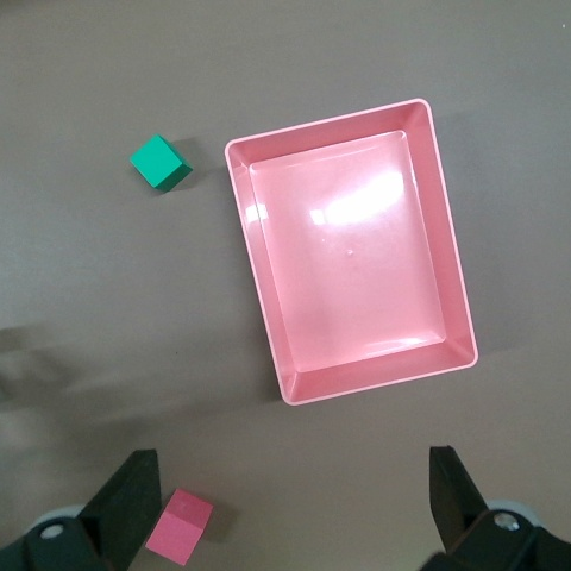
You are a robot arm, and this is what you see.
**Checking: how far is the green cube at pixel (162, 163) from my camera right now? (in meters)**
The green cube at pixel (162, 163) sits about 0.576 meters away.

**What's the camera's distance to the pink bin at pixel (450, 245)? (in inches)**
Its depth is about 21.5 inches.

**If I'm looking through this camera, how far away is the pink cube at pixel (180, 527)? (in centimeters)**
Maybe 60.5 centimeters.

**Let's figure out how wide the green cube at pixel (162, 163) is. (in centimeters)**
Maybe 6.4 centimeters.

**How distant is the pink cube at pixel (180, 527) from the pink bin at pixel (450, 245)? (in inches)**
Roughly 19.9 inches in a straight line.

